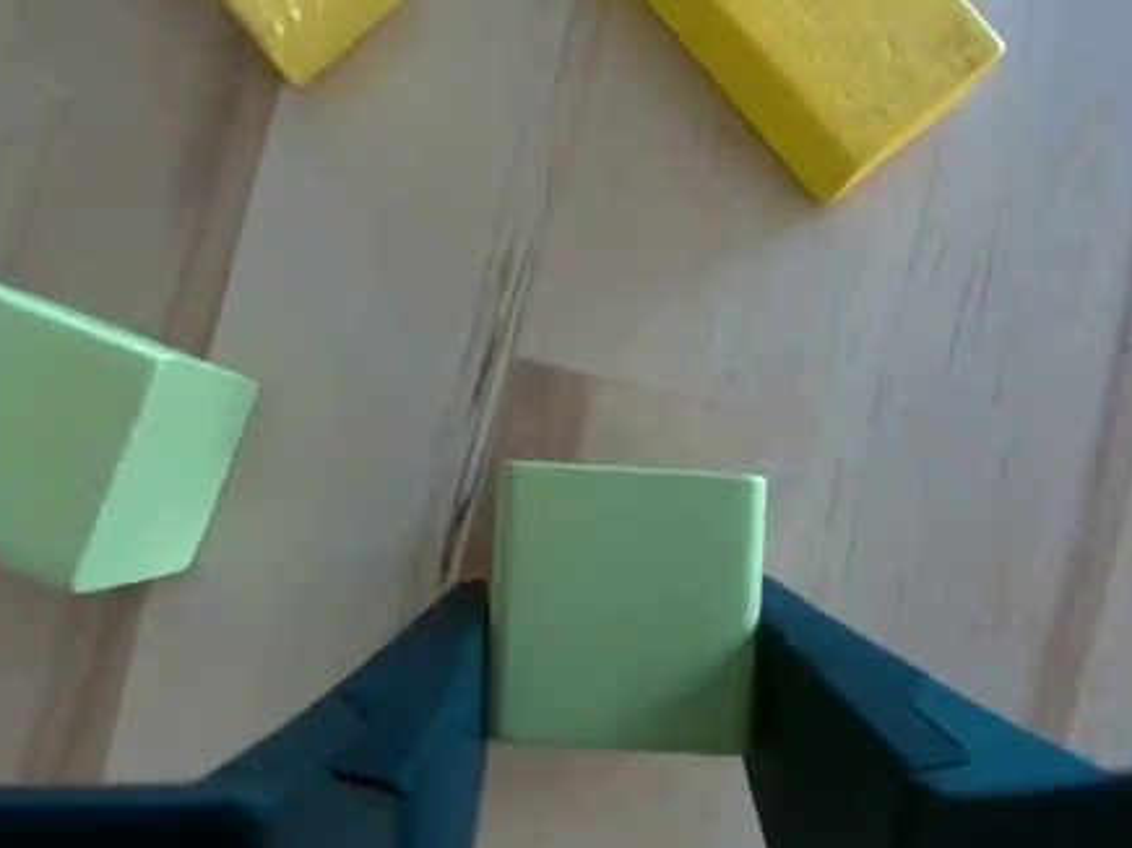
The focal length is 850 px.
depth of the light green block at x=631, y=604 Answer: In camera coordinates, the light green block at x=631, y=604 has a depth of 9.1 cm.
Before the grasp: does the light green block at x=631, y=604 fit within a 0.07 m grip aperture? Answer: Yes.
